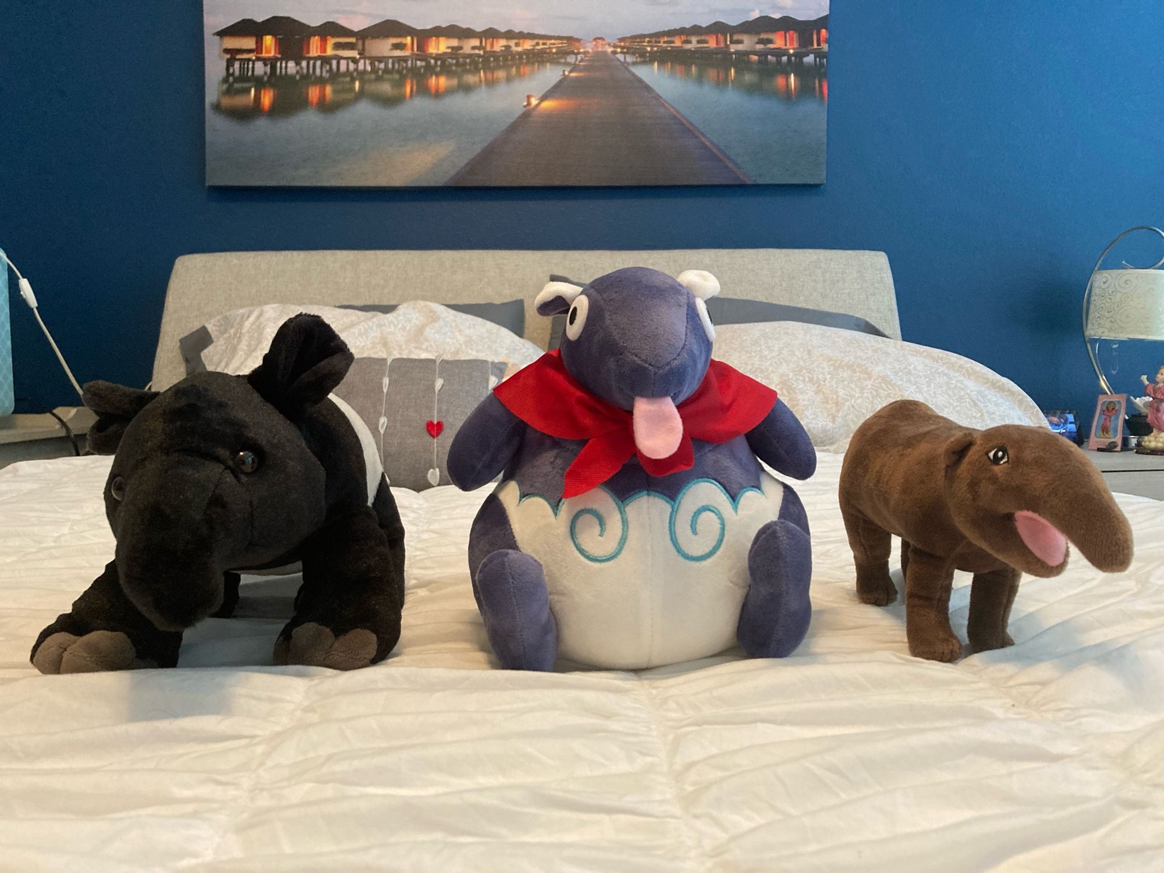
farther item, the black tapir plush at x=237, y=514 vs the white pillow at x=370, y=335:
white pillow
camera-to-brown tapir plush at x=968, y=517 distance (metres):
1.07
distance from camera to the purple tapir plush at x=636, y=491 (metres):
1.10
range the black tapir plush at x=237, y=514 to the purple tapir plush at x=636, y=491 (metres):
0.32
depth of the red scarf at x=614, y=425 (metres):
1.11
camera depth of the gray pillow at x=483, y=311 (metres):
2.72
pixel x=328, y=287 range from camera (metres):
2.87
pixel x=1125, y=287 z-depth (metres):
2.90
